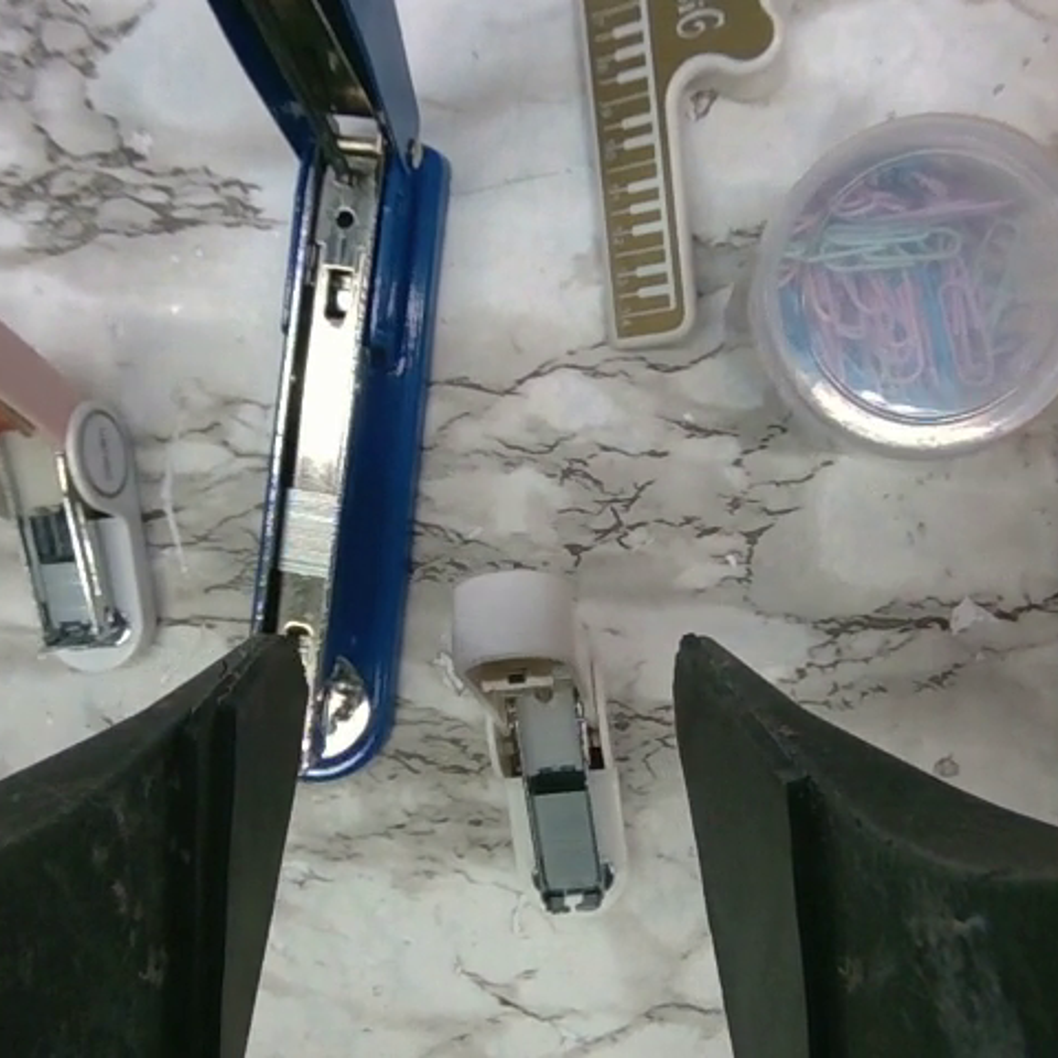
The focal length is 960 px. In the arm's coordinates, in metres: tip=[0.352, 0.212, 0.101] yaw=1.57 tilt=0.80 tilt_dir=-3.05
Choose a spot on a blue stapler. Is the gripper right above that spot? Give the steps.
Blue stapler: at (316, 45)
Where the gripper would land: (496, 640)
Error right in the image ≈ -0.029 m
Error up in the image ≈ 0.099 m
Image right, in the arm's axes = (cos(yaw), sin(yaw)) = (cos(1.57), sin(1.57)) = (0.001, 1.000)
Image up, in the arm's axes = (-sin(yaw), cos(yaw)) = (-1.000, 0.001)
Move = error right × image right + error up × image up = -0.029 × (0.001, 1.000) + 0.099 × (-1.000, 0.001) = (-0.099, -0.029) m
Goal = tip + move = (0.352, 0.212) + (-0.099, -0.029) = (0.253, 0.183) m
Distance to move = √((-0.099)² + (-0.029)²) = 0.103 m
Lined up (within 0.02 m)? 0.103 ≥ 0.02, so no
